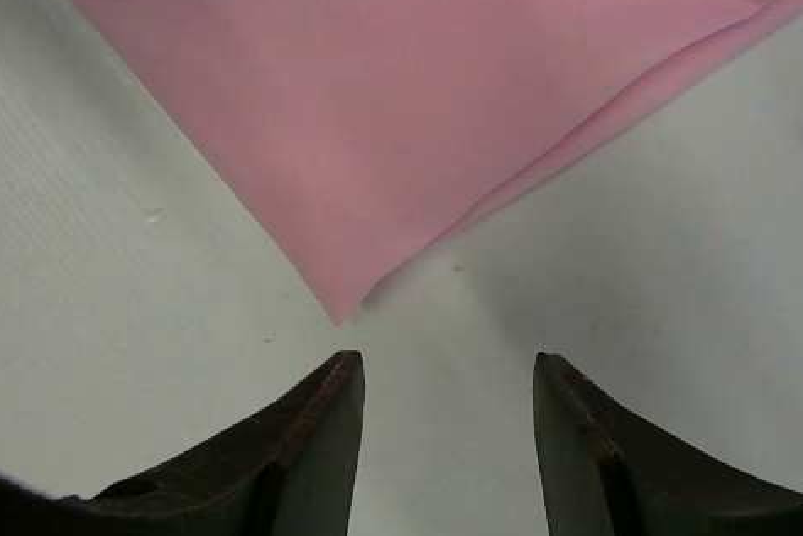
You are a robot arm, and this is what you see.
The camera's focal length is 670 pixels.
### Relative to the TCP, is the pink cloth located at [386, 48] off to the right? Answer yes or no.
no

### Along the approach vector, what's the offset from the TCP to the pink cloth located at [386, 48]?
Estimated 94 mm.

